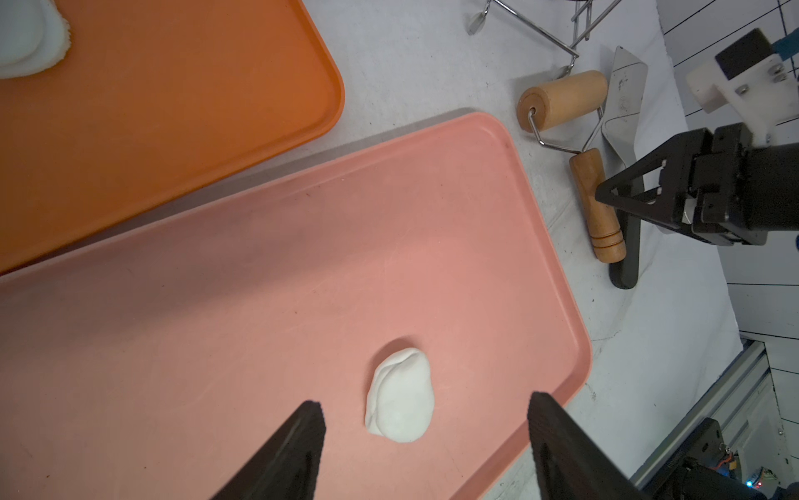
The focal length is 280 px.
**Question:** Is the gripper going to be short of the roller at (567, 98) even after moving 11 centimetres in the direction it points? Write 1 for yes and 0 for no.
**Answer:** 1

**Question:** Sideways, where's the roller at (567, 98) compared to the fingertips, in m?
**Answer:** Right: 0.154 metres.

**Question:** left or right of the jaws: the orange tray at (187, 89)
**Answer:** Left.

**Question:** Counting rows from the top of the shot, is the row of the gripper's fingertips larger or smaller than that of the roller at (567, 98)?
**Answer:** Larger.

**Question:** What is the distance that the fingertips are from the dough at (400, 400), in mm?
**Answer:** 121 millimetres.

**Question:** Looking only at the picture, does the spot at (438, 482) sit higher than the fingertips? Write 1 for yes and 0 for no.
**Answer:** 0.

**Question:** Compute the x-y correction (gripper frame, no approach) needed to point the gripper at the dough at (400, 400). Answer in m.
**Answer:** Left: 0.003 metres / down: 0.096 metres.

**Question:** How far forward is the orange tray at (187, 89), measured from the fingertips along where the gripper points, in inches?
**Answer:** 5.5 inches.

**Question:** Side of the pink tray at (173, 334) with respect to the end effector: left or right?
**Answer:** Left.

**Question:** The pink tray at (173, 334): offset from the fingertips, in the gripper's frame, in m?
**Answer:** Left: 0.140 metres / down: 0.030 metres / forward: 0.066 metres.

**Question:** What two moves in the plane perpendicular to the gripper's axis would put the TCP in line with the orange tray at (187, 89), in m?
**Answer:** Left: 0.140 metres / up: 0.093 metres.

